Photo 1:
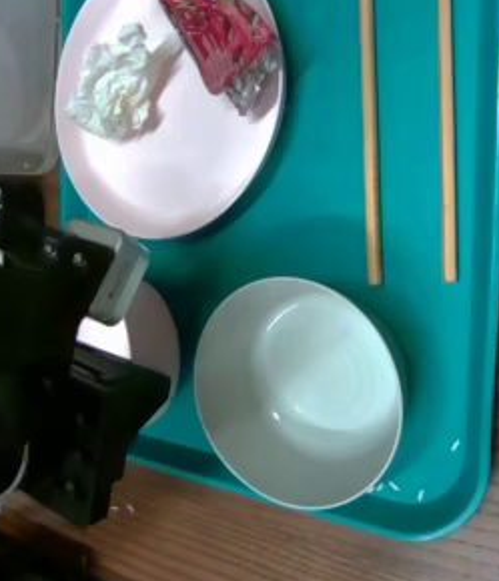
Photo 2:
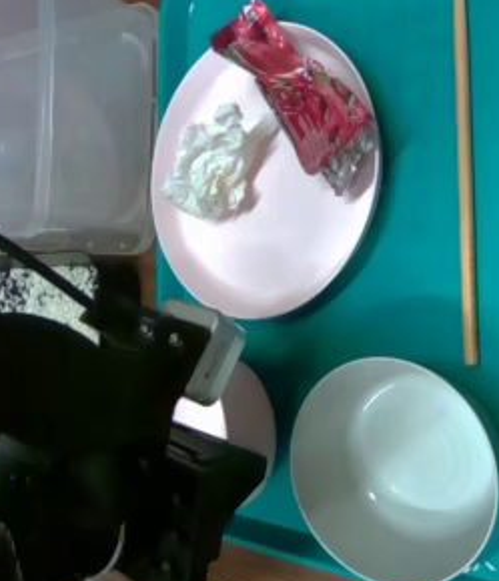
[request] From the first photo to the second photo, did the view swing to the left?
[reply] yes
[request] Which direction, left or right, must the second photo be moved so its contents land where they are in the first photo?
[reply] left
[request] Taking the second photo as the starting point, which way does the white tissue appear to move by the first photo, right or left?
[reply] left
